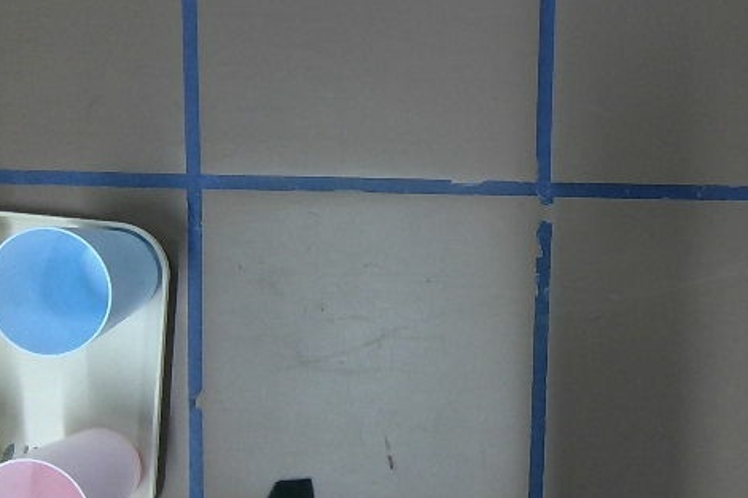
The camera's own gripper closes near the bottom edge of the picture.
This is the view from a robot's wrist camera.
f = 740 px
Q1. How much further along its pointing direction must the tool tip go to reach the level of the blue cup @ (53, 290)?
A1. ~319mm

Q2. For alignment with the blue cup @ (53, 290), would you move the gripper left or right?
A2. left

